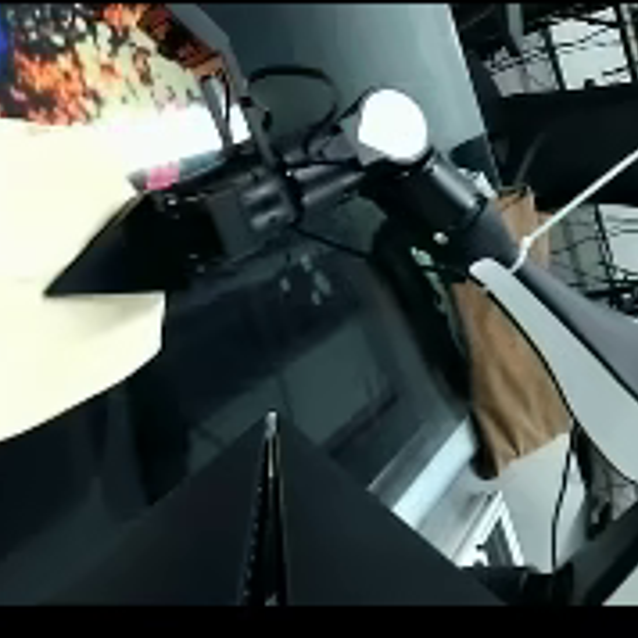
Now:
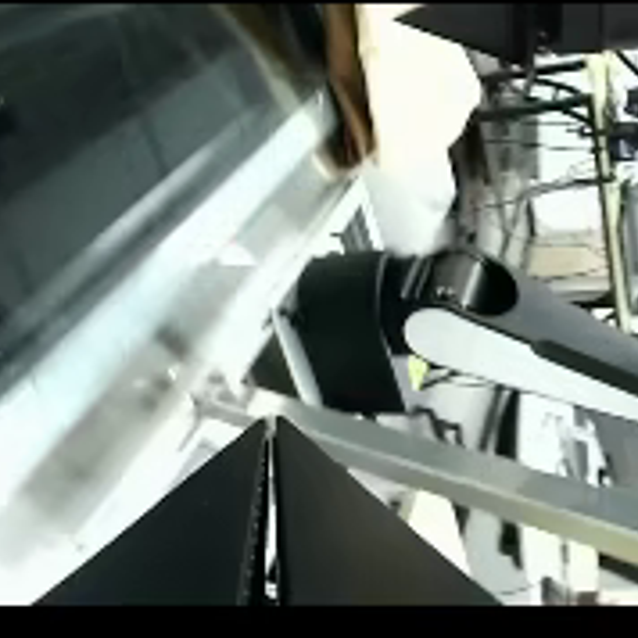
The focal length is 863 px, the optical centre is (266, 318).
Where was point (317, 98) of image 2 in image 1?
[464, 424]
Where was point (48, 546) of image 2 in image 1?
out of view
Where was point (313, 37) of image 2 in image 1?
[459, 378]
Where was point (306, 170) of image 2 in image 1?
[456, 487]
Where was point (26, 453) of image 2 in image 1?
out of view
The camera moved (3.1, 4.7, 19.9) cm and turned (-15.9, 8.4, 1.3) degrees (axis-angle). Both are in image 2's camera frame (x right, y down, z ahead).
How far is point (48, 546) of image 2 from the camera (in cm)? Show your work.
Match in image 1: out of view, so can't triangulate
Depth by eye ≈ 45.6 cm
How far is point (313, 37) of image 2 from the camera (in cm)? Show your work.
Match in image 1: (459, 378)
Lens distortion: small
With the camera's turn undone = (459, 378) rotated by (15.9, -8.4, -1.3) degrees = (330, 134)
Parallax in y = 134 - 37 = 97 px
Pixels from centre = 134 - 318 = -184 px
Depth = (focal length × move down - pixels from centre × move ahead) / parallax = (863 × 4.7 - (-184) × 19.9) / 97 = (4056.1 - (-3661.6)) / 97 = 7717.7 / 97 = 79.6 cm
